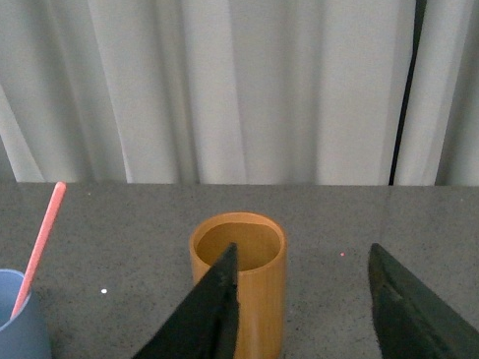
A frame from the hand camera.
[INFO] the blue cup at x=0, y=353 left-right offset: 20 cm to the left
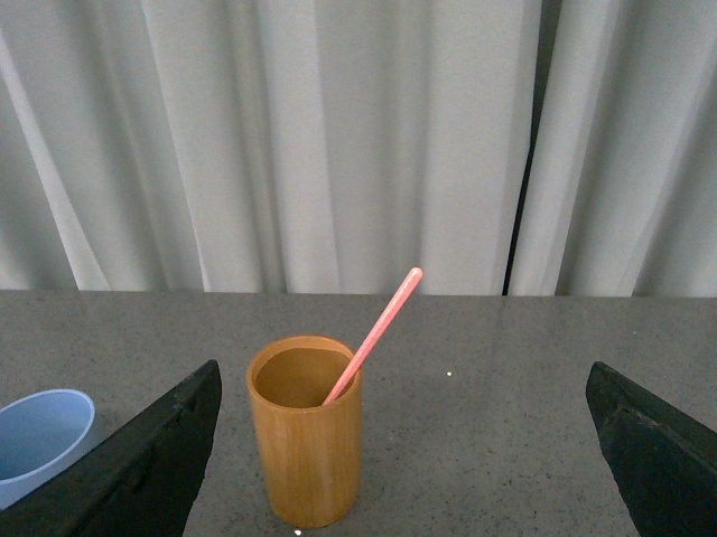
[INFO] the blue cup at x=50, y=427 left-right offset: 24 cm to the left
